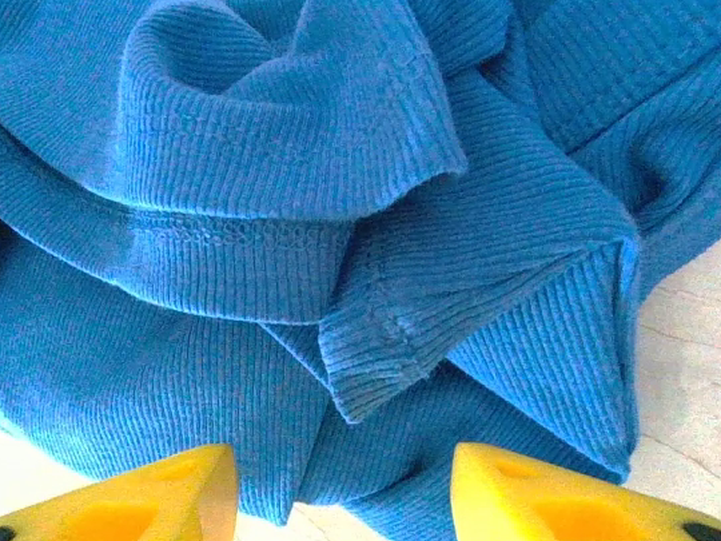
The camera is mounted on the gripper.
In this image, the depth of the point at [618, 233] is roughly 8.6 centimetres.
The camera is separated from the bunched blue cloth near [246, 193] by 8.7 centimetres.
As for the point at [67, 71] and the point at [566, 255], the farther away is the point at [67, 71].
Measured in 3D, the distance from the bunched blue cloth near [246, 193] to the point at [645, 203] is 7.6 centimetres.
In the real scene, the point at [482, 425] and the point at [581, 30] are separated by 8.6 centimetres, point to point.
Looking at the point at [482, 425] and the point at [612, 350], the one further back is the point at [482, 425].
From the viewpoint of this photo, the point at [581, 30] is 10.3 centimetres away.
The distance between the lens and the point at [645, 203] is 10.4 centimetres.
